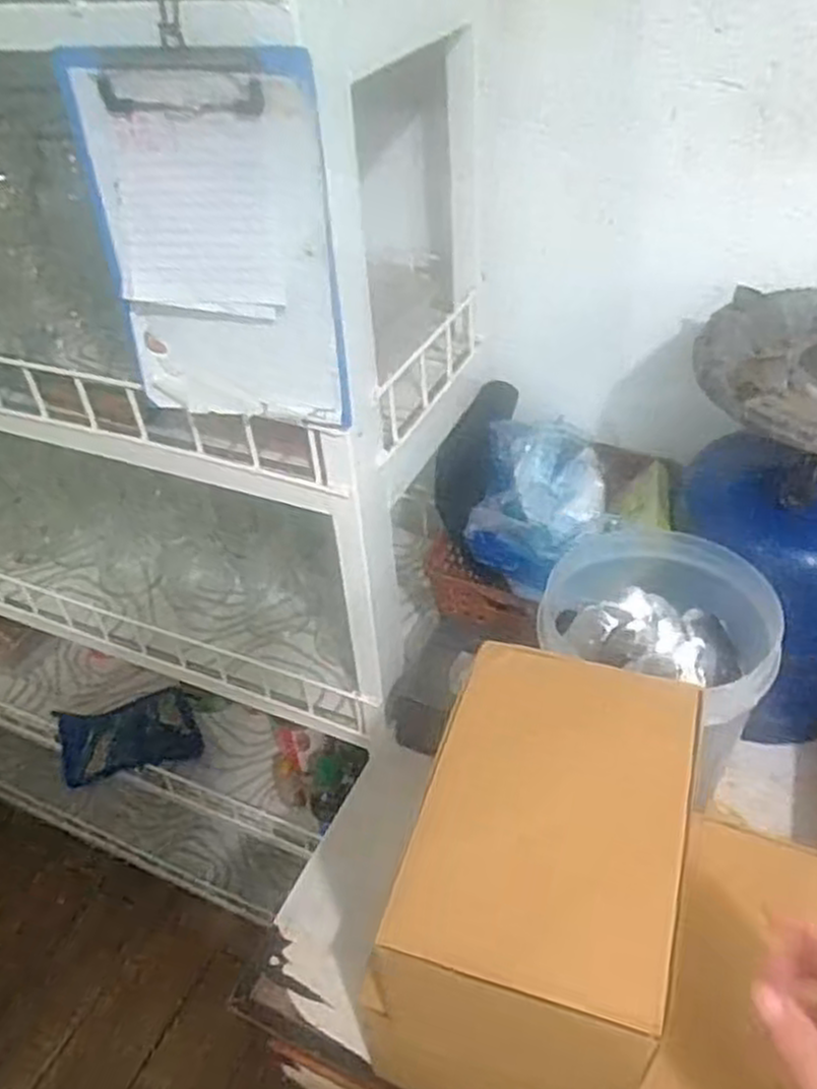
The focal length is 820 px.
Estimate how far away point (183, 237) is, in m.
0.481
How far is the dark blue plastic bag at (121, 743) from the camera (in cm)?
117.4
